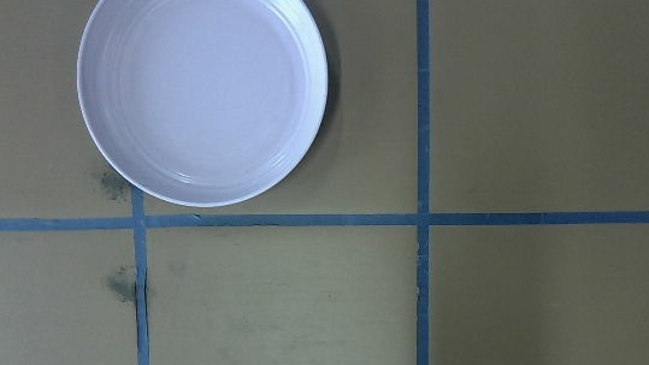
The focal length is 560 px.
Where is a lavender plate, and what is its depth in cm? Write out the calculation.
Pixel: (202, 76)
Edge pixels: (77, 81), (328, 81)
Size in pixels = 328 - 77 = 251 px
Physical size ~ 19.8 cm
Distance from the camera = focal length * physical size / size in pixels = 560 * 19.8 / 251 = 44.2 cm
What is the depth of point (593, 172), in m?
0.455
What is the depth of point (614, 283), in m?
0.462
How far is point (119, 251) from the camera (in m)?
0.472
